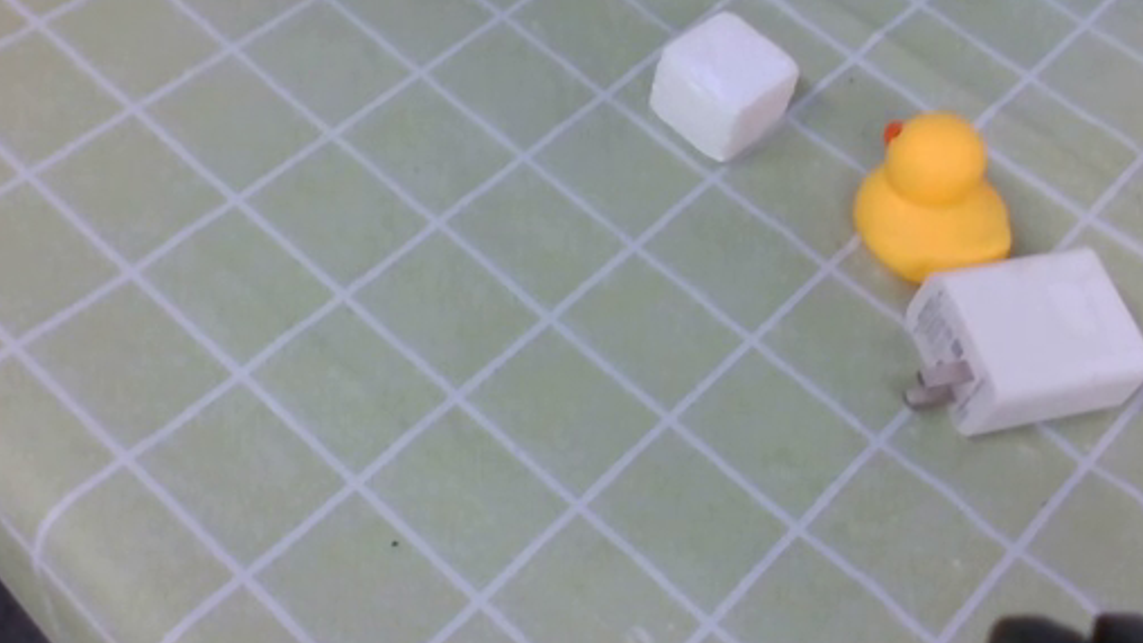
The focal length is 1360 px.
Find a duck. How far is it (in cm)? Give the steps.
Location: (930, 196)
Opposite edges: (899, 121), (949, 270)
Apparent span = √((949 − 899)² + (270 − 121)²) = 157 px
True span ≈ 5.0 cm
Depth = focal length × true span / apparent span = 1360 × 5.0 / 157 = 43.3 cm
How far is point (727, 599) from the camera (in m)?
0.381
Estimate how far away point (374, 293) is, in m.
0.422
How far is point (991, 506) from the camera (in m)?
0.403
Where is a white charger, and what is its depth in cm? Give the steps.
Location: (1027, 347)
Opposite edges: (1006, 261), (1038, 420)
Apparent span = √((1038 − 1006)² + (420 − 261)²) = 162 px
True span ≈ 4.9 cm
Depth = focal length × true span / apparent span = 1360 × 4.9 / 162 = 41.1 cm
